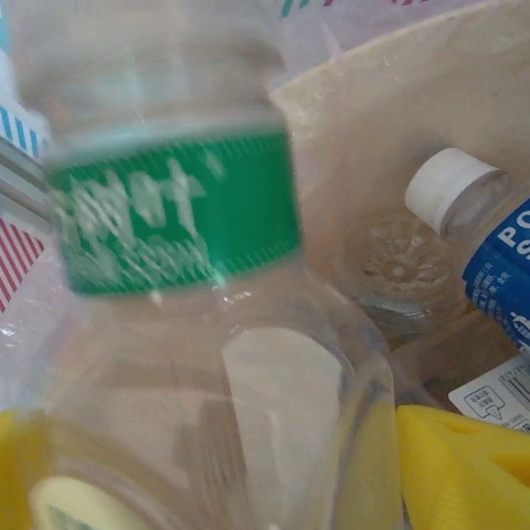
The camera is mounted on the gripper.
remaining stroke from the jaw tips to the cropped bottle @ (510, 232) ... 59 mm
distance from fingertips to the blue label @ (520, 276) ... 105 mm
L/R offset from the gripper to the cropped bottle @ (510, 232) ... 93 mm right
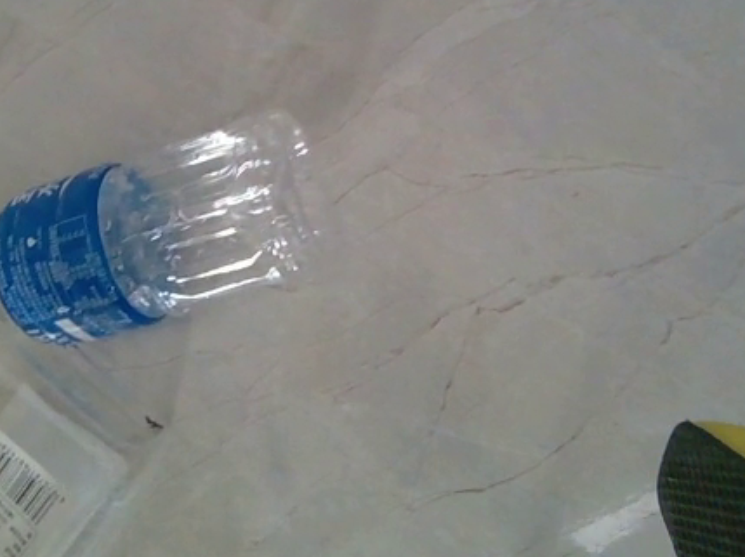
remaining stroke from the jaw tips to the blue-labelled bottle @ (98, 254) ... 136 mm
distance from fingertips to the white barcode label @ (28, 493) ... 227 mm
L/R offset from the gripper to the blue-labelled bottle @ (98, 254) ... 76 mm left
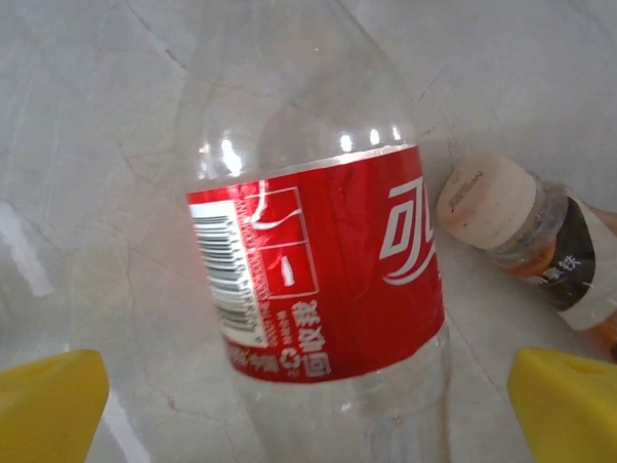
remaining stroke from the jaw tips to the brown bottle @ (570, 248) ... 46 mm
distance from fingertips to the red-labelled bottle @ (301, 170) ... 46 mm
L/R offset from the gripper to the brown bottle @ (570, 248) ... 87 mm right
